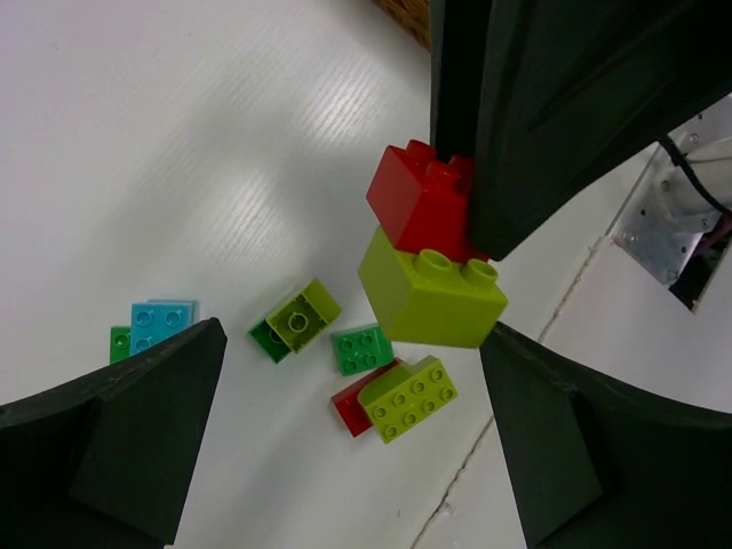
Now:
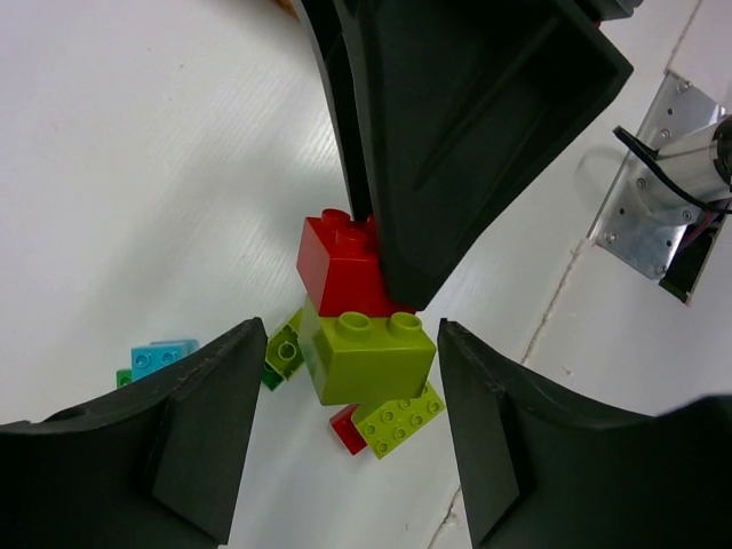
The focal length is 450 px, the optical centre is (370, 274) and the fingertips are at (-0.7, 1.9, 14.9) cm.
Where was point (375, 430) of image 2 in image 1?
[385, 413]
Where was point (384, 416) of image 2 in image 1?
[396, 400]
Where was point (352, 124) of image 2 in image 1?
[464, 54]
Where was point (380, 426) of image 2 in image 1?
[390, 409]
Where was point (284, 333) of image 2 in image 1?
[296, 303]
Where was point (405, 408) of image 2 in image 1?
[418, 393]
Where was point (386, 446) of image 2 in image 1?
[394, 431]
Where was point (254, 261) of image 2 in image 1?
[266, 223]
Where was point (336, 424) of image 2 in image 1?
[339, 404]
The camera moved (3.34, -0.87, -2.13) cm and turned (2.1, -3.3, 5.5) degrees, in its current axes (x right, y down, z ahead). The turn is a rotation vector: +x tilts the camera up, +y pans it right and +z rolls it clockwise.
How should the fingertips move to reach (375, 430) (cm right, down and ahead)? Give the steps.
In image 1: (385, 413)
Lens distortion: small
Without the rotation = (385, 413) rotated by (-2.1, 3.3, -5.5) degrees = (426, 429)
Parallax in x = 426 - 375 = 51 px
Pixels from centre = 426 - 370 = 56 px
Depth = (focal length * move right - pixels from centre * move ahead) / parallax = (450 * 3.34 - 56 * (-2.13)) / 51 = (1503 - (-119.28)) / 51 = 1622.28 / 51 = 31.8 cm
Right of the camera = (x - centre x) * depth / focal length = (375 - 370) * 31.8 / 450 = 0.4 cm
Down from the camera = (y - centre y) * depth / focal length = (430 - 274) * 31.8 / 450 = 11.0 cm
Offset = (right, down, depth) - fingertips = (0.4, 11.0, 31.8) - (-0.7, 1.9, 14.9) = (1.1, 9.1, 16.9) cm
Between the fingers? no
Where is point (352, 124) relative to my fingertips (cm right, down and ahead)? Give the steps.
In image 1: (464, 54)
Lens distortion: small
Without the rotation = (464, 54) rotated by (-2.1, 3.3, -5.5) degrees = (469, 62)
Parallax in x = 469 - 352 = 117 px
Pixels from centre = 469 - 370 = 99 px
Depth = (focal length * move right - pixels from centre * move ahead) / parallax = (450 * 3.34 - 99 * (-2.13)) / 117 = (1503 - (-210.87)) / 117 = 1713.87 / 117 = 14.6 cm
Right of the camera = (x - centre x) * depth / focal length = (352 - 370) * 14.6 / 450 = -0.6 cm
Down from the camera = (y - centre y) * depth / focal length = (124 - 274) * 14.6 / 450 = -4.9 cm
Offset = (right, down, depth) - fingertips = (-0.6, -4.9, 14.6) - (-0.7, 1.9, 14.9) = (0.1, -6.8, -0.3) cm
Between the fingers? no
